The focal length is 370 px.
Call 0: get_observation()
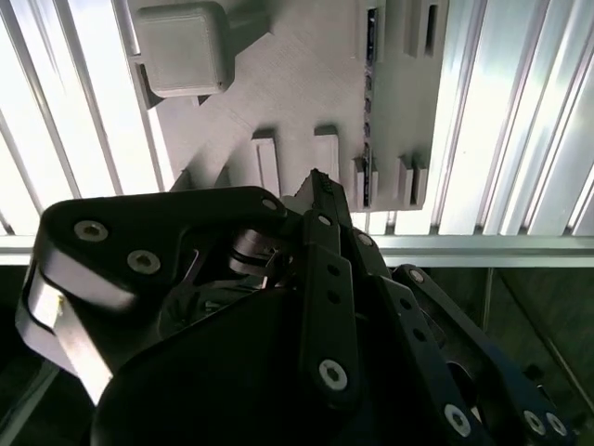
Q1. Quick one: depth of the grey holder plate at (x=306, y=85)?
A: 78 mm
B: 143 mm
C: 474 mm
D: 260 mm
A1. D

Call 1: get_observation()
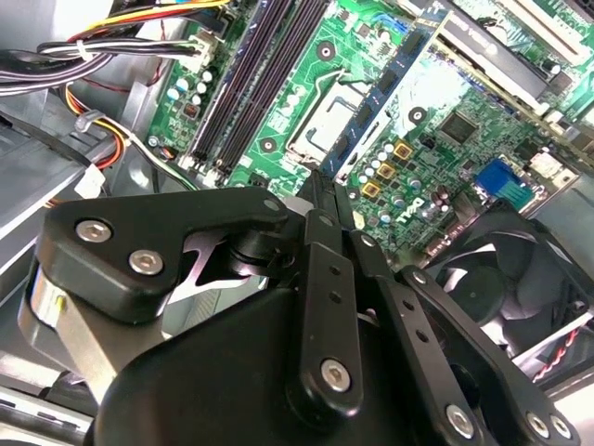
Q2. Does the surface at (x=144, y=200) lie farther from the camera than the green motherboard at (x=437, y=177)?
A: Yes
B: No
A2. B

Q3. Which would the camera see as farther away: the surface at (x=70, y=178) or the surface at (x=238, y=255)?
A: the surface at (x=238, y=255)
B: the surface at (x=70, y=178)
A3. B

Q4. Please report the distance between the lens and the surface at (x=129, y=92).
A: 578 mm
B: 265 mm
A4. B

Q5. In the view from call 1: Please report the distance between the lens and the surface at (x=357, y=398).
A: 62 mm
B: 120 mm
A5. A

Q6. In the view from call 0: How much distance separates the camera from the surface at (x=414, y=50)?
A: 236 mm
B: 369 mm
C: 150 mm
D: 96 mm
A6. A

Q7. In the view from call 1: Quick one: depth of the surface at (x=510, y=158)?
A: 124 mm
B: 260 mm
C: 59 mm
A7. B

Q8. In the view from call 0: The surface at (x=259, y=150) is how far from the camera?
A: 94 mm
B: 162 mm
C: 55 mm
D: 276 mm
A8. D

